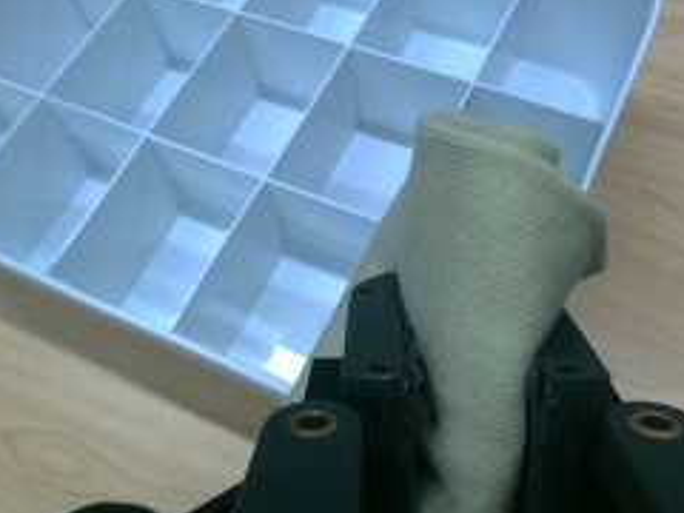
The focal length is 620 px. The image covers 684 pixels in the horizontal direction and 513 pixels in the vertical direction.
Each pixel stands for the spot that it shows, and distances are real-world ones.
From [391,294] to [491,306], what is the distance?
2.0 cm

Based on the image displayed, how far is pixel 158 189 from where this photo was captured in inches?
11.90

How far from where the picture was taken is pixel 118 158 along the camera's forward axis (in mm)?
322

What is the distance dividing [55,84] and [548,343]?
11.64 inches

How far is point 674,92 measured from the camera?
1.043ft

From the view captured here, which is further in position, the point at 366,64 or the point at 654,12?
the point at 366,64

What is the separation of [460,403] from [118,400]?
0.807 ft

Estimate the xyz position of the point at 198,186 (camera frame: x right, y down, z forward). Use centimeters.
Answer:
(-6.8, -3.3, 30.4)

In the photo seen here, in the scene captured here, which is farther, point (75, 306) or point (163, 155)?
point (75, 306)

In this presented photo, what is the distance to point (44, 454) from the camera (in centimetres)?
28.3

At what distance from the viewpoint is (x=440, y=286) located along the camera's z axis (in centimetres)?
8.2

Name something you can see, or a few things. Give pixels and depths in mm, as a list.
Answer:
- white tray (218, 126): 330 mm
- soft tan cloth (494, 249): 78 mm

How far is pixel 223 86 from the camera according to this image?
32.2 cm

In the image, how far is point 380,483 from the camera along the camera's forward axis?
0.253 ft

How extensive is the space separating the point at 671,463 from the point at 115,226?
0.265 meters

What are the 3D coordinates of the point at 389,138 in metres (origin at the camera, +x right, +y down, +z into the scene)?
(0.025, -0.062, 0.328)

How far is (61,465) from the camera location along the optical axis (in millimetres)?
280
